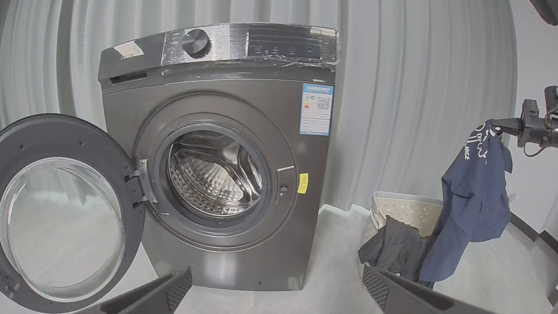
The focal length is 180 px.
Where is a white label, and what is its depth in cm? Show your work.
Pixel: (317, 97)
Edges: (314, 134), (318, 84)
Size in pixels = sqrt((318 - 314)^2 + (134 - 84)^2) = 50 px
Real size: about 11.1 cm
Depth = focal length * real size / size in pixels = 180 * 11.1 / 50 = 40.0 cm
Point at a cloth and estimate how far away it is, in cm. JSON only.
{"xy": [398, 251], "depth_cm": 47.5}
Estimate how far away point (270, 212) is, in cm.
49.5
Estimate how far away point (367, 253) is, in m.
0.54
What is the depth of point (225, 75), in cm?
34.7
